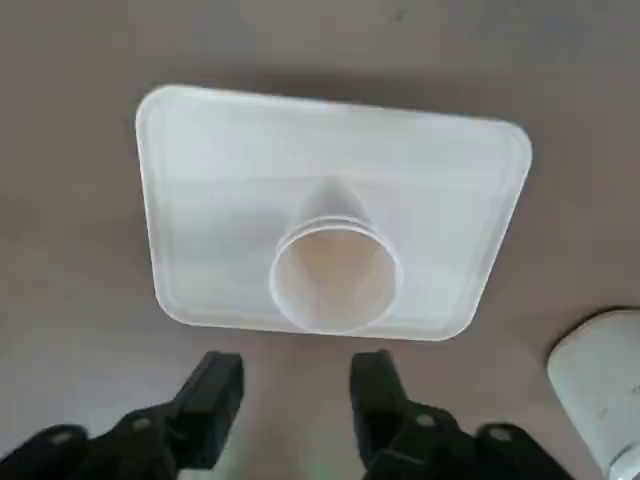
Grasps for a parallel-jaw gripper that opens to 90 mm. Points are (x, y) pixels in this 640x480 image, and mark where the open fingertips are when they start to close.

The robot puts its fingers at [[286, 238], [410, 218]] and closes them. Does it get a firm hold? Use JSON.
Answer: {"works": false, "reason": "finger_hits_object"}

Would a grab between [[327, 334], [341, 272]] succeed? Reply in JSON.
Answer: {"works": true}

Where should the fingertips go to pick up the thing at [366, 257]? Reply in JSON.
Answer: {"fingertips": [[289, 204], [401, 251]]}

